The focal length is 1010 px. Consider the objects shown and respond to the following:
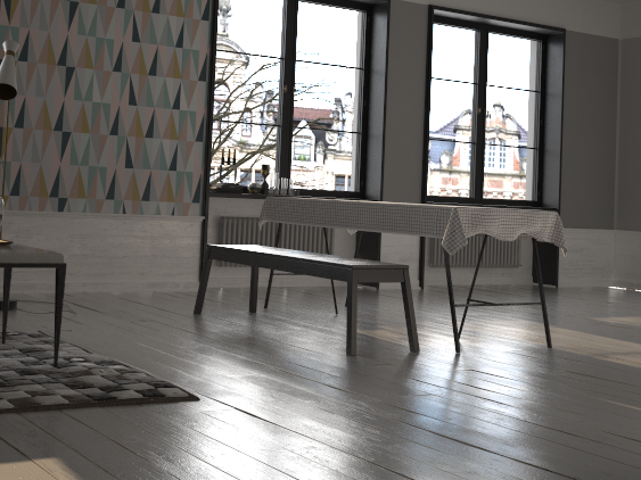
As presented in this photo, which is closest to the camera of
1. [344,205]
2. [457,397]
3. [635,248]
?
[457,397]

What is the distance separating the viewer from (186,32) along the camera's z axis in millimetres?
7852

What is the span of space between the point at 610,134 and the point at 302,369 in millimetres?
7072

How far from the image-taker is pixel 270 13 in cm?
4470

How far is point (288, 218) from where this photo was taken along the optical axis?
6811mm

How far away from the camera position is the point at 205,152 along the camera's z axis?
8.01 m

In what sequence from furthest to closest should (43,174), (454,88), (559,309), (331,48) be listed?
1. (454,88)
2. (331,48)
3. (559,309)
4. (43,174)

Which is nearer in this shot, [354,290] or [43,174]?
[354,290]

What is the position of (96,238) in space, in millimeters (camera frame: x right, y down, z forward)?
(-1688, -8, 7516)

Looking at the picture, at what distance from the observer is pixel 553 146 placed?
10465mm

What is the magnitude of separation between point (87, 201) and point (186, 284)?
107 cm

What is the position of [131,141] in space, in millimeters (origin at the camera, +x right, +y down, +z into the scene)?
(-1452, -753, 7636)

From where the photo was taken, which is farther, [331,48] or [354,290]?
[331,48]

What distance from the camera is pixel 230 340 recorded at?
5.55 m

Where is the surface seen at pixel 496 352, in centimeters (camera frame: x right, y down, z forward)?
(96, 60, 573)

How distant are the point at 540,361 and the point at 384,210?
4.00 ft

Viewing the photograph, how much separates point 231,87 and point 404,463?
1630 inches

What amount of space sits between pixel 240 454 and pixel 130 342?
2181mm

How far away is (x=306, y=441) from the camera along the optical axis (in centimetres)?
341

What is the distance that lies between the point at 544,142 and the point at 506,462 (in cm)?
762

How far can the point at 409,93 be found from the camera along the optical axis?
9.24 meters

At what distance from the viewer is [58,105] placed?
7.27 meters

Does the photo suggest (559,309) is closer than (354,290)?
No
